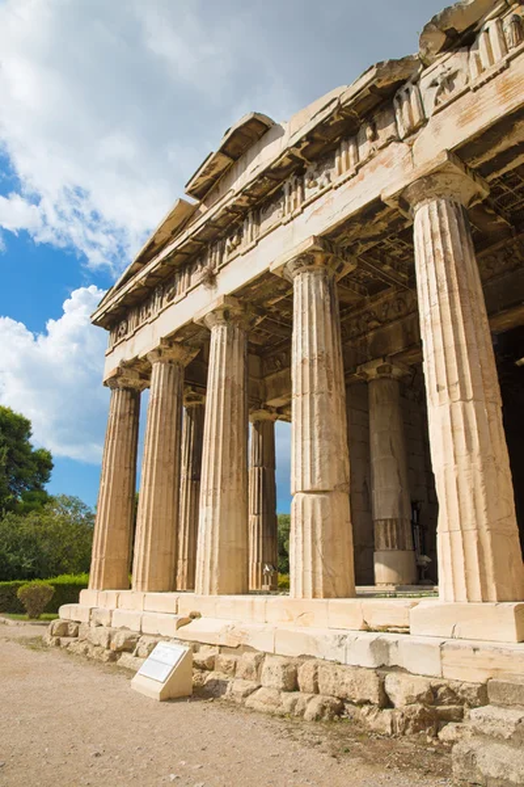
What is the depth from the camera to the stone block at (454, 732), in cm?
557.8
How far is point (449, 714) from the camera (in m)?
5.855
